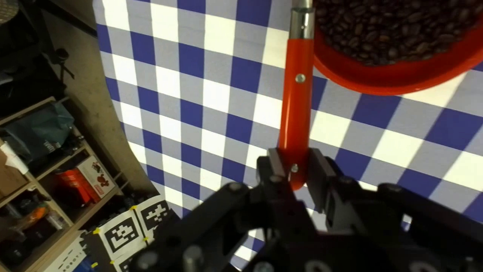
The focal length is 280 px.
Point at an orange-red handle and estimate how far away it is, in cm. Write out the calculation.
Location: (299, 64)
Opposite edges: (282, 113), (310, 115)
Span in pixels = √((310 - 282)² + (115 - 113)²) = 28 px
Real span ≈ 1.6 cm
Distance from the camera = focal length × real span / span in pixels = 280 × 1.6 / 28 = 16.0 cm
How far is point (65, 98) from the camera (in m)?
1.72
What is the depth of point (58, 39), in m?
1.49
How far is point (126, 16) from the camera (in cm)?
39.1
